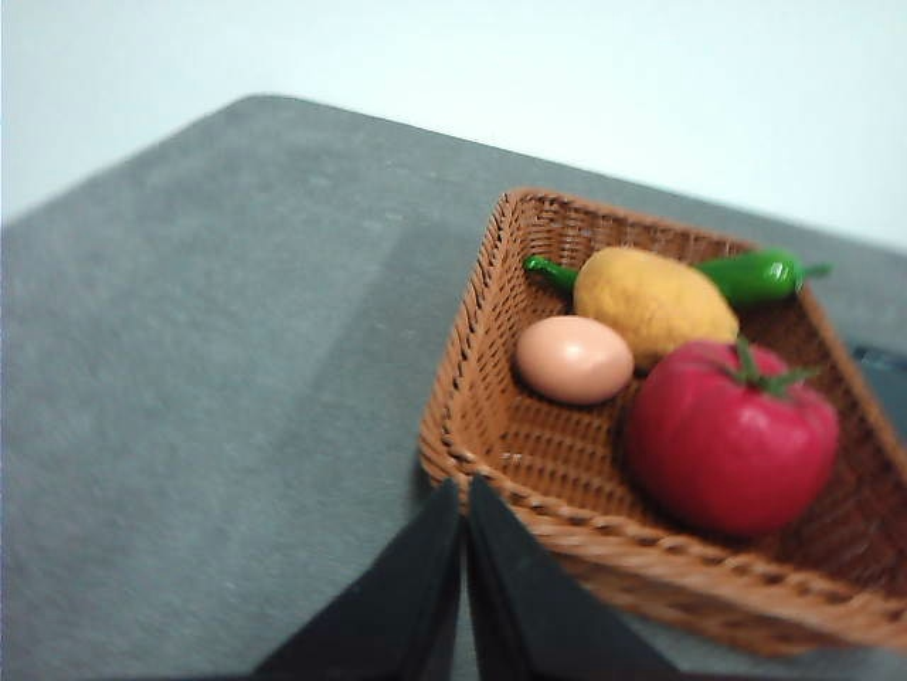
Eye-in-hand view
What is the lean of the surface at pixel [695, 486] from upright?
0°.
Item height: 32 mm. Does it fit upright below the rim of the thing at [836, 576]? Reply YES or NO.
YES.
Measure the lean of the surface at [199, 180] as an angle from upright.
90°.
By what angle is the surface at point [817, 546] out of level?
64°.
